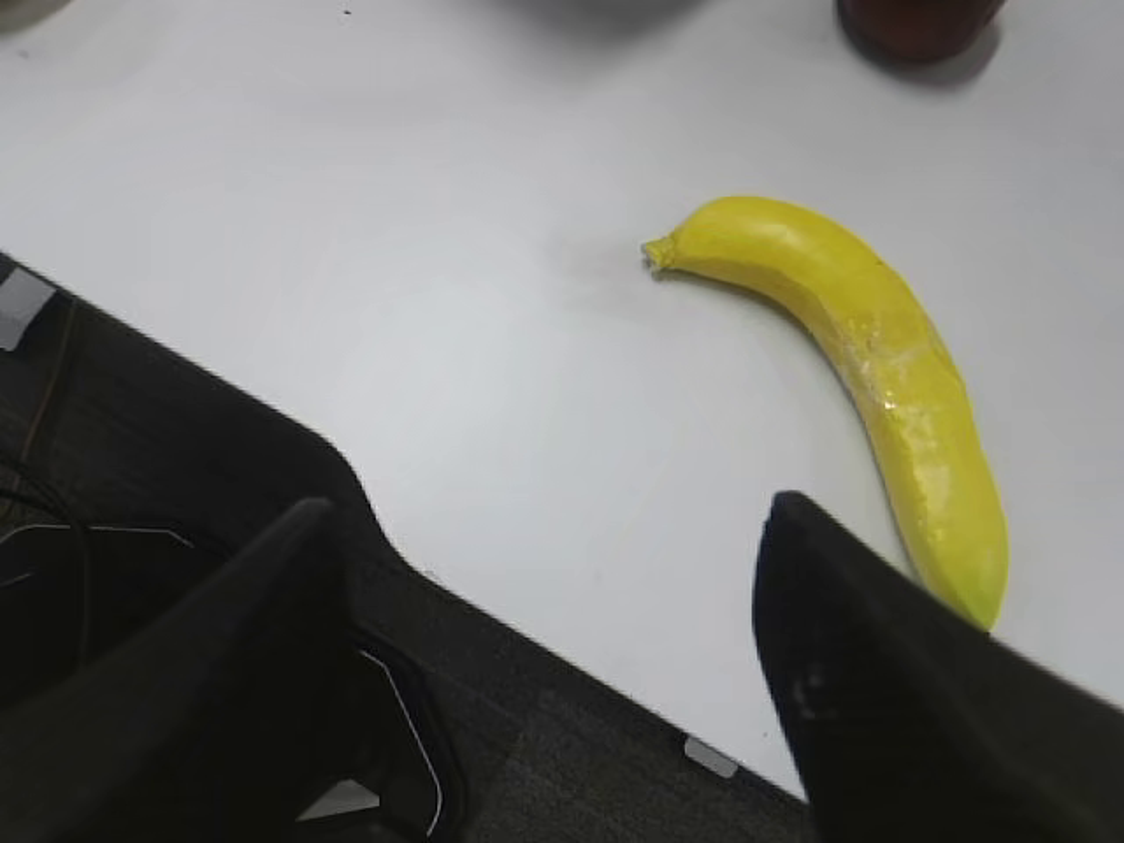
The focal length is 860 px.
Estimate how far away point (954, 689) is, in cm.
7.4
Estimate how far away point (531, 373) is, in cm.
32.2
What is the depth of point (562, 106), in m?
0.359
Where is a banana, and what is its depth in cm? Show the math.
Position in the image: (861, 352)
Edges: (712, 202), (1009, 540)
Size in pixels = √((1009 - 712)² + (540 - 202)²) = 450 px
True size ≈ 15.3 cm
Depth = focal length · true size / size in pixels = 860 · 15.3 / 450 = 29.2 cm
